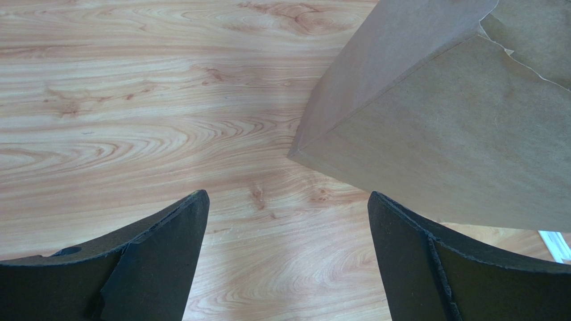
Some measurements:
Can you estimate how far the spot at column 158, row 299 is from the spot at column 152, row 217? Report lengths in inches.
1.1 in.
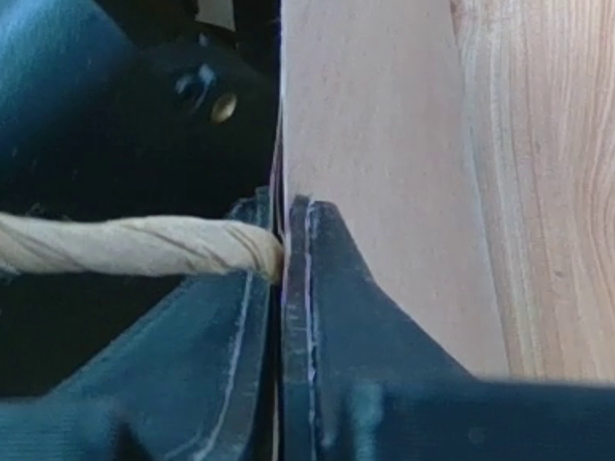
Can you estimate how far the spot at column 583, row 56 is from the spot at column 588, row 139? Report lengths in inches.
1.5 in.
